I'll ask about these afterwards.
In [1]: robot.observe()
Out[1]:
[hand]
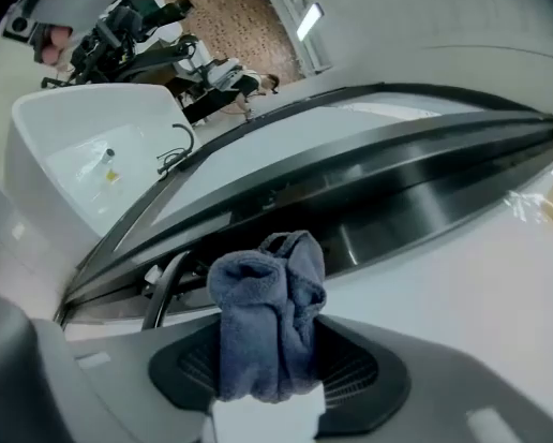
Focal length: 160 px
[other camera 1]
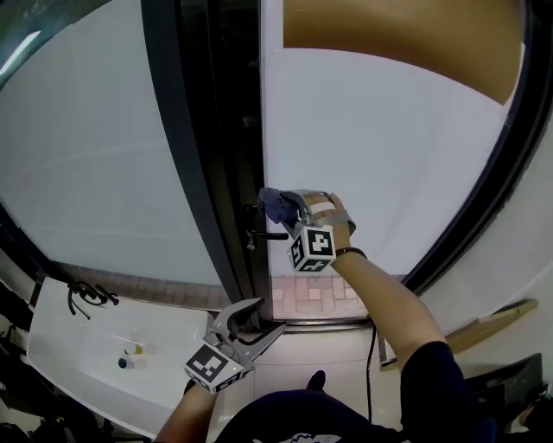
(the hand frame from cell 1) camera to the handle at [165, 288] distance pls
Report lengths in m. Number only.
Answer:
0.131
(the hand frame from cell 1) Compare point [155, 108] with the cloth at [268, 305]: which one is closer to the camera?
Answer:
cloth at [268, 305]
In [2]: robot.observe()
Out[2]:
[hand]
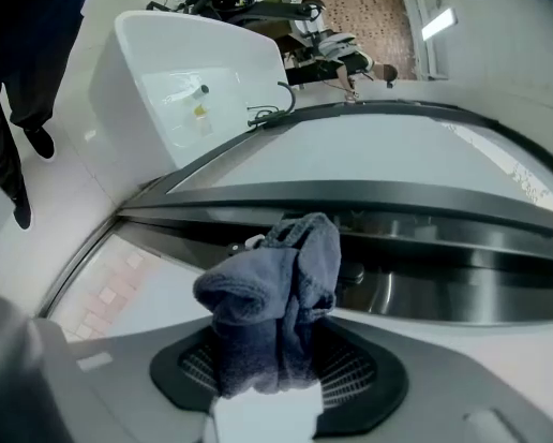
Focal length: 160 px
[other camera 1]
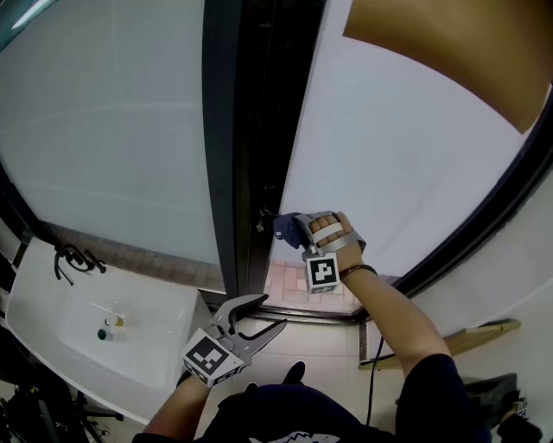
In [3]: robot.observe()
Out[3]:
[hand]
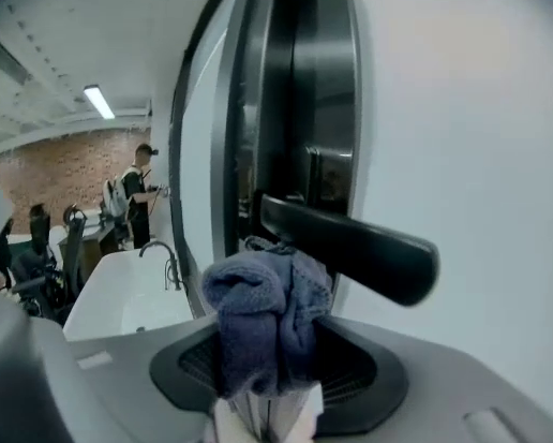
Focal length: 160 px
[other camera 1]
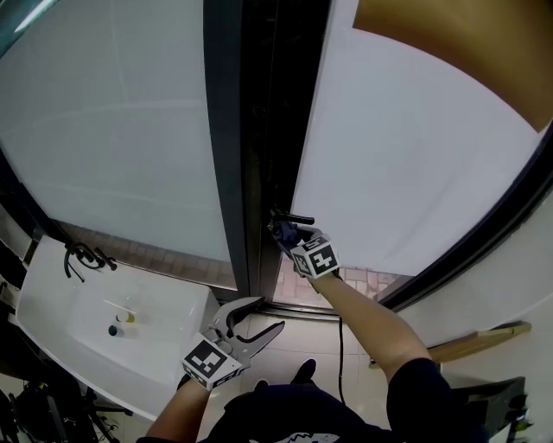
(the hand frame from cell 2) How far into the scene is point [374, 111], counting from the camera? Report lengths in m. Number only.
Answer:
1.201
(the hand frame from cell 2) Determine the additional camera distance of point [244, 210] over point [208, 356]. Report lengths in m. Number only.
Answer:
0.211
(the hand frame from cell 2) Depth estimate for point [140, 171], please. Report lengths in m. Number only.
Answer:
0.634
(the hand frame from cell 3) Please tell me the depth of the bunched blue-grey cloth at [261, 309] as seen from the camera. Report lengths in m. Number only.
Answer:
0.073
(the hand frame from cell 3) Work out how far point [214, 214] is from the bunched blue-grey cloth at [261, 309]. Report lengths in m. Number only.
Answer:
0.181
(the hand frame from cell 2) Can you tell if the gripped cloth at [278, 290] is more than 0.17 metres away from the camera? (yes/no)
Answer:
No
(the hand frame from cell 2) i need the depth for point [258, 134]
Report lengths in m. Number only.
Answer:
1.405
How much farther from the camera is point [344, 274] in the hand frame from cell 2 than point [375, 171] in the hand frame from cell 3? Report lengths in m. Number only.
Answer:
0.066
